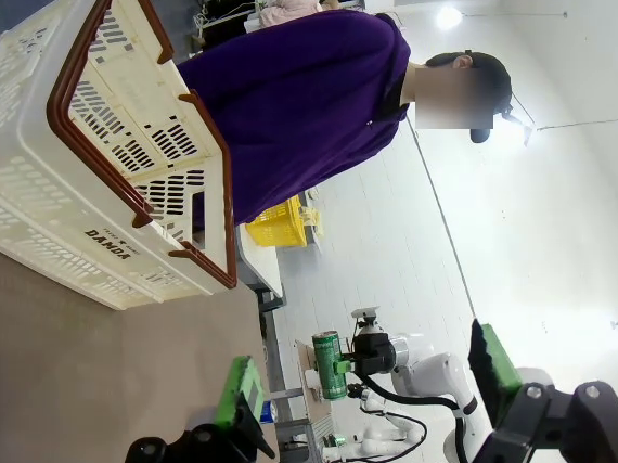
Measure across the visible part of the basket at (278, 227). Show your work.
Actual size ≈ 21.1 cm
Edge pixels: (247, 229), (302, 220)
Apparent size = √((302 - 247)² + (229 - 220)²) = 56 px
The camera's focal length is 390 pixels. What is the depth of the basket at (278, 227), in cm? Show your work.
Depth = focal length · actual size / apparent size = 390 · 21.1 / 56 = 146.9 cm
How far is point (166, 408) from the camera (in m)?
0.61
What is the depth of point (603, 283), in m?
3.99
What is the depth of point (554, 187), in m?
4.49
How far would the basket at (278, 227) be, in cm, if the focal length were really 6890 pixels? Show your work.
Depth = focal length · actual size / apparent size = 6890 · 21.1 / 56 = 2596.1 cm
